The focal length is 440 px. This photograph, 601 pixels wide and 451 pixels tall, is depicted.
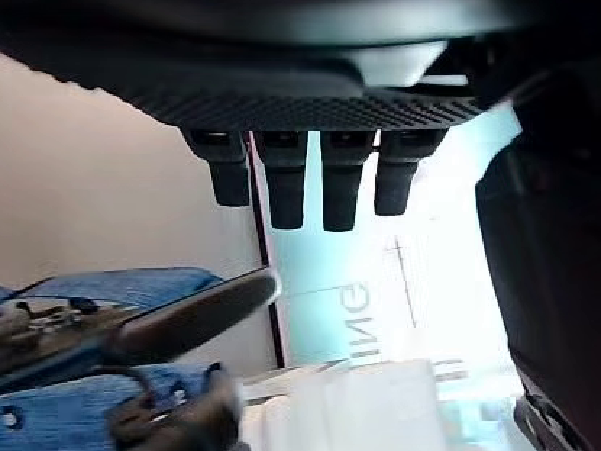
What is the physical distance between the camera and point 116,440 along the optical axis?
0.17 m

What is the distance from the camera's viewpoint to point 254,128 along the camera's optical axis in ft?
0.28

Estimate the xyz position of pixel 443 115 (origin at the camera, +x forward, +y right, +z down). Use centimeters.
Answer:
(7.3, 2.3, -1.7)

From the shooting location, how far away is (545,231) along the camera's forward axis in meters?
0.06

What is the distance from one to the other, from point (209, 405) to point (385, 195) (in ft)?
0.38

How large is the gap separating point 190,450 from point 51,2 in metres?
0.15

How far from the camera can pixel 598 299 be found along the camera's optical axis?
0.05 metres

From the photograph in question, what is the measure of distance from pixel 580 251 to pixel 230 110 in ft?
0.18

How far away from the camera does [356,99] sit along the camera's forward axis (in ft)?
0.22

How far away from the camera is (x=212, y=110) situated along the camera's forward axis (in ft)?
0.24

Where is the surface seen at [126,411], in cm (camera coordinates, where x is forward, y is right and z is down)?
(19.9, -8.1, 8.6)

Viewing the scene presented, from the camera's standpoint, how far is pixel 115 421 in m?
0.19

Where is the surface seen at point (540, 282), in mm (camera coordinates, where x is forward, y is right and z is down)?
(60, 34, 8)

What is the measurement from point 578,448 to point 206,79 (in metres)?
0.08

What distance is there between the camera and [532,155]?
0.06 m

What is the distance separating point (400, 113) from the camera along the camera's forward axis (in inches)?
2.88

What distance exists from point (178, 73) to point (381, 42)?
0.03m
